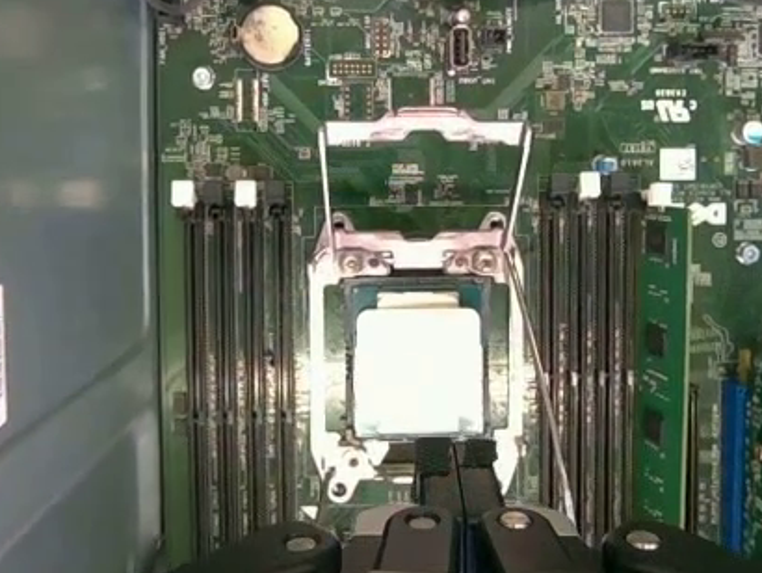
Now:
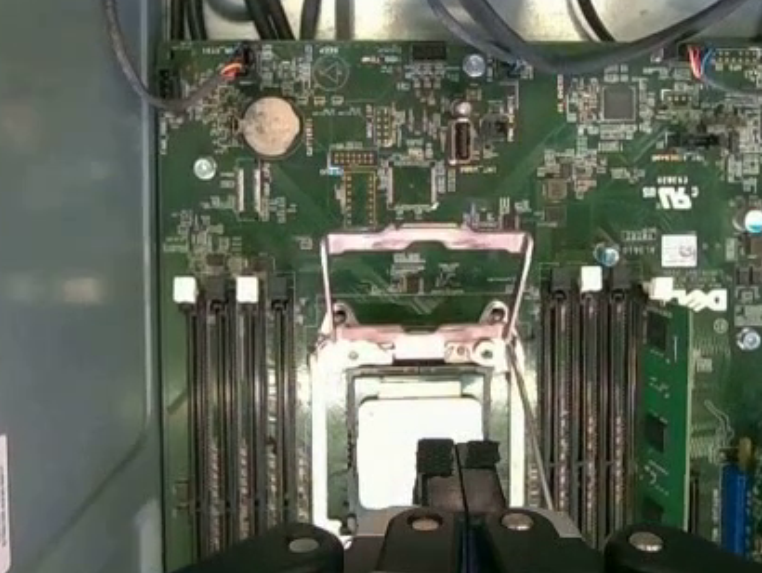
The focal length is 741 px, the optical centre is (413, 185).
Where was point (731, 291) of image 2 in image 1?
[730, 204]
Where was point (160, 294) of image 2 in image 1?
[158, 204]
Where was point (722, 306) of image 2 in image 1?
[721, 219]
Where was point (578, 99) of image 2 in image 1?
[577, 11]
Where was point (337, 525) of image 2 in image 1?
[335, 439]
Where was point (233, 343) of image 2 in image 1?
[231, 250]
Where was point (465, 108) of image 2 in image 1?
[463, 16]
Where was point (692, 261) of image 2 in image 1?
[691, 174]
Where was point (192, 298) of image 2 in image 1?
[190, 204]
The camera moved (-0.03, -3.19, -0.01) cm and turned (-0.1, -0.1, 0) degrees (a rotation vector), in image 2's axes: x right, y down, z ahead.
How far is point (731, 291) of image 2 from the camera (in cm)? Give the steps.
In image 1: (730, 204)
Lens distortion: small
Without the rotation = (730, 204) rotated by (0.1, 0.1, 0) degrees = (732, 203)
Disparity in y = 203 - 291 = -88 px
Pixels from centre = 203 - 185 = 18 px
Depth = (focal length * move down - pixels from centre * move ahead) / disparity = (741 * (-3.19) - 18 * (-0.01)) / (-88) = (-2363.79 - (-0.18)) / (-88) = -2363.61 / (-88) = 26.9 cm
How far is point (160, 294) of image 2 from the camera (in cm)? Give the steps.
In image 1: (158, 204)
Lens distortion: small
Without the rotation = (158, 204) rotated by (0.1, 0.1, 0) degrees = (159, 203)
Disparity in y = 203 - 294 = -91 px
Pixels from centre = 203 - 185 = 18 px
Depth = (focal length * move down - pixels from centre * move ahead) / disparity = (741 * (-3.19) - 18 * (-0.01)) / (-91) = (-2363.79 - (-0.18)) / (-91) = -2363.61 / (-91) = 26.0 cm
